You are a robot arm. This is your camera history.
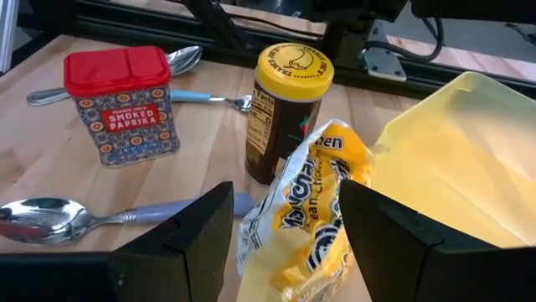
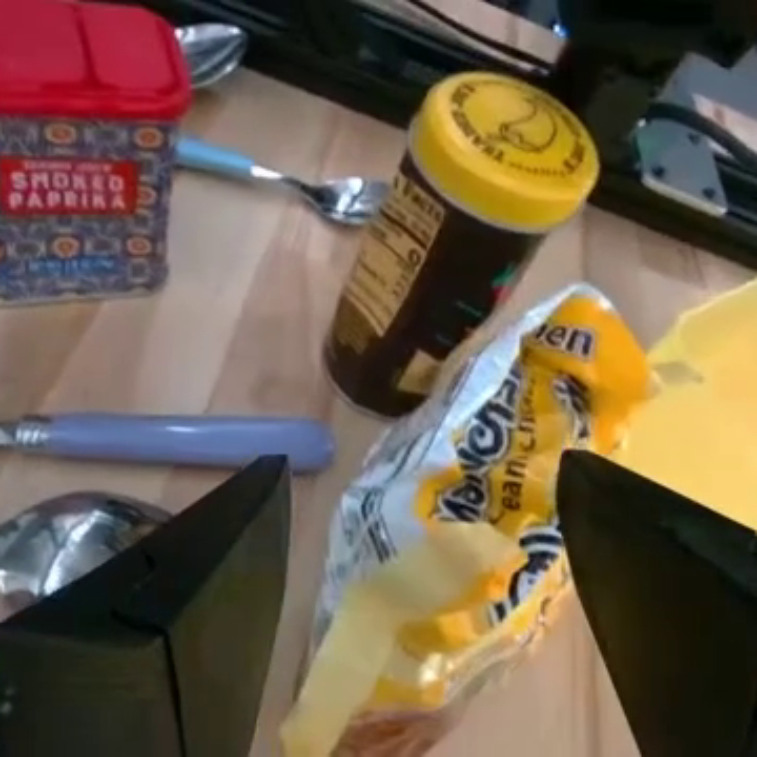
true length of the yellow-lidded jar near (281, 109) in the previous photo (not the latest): 0.112 m
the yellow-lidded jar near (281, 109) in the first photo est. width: 0.046 m
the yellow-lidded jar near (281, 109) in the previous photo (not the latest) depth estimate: 0.173 m
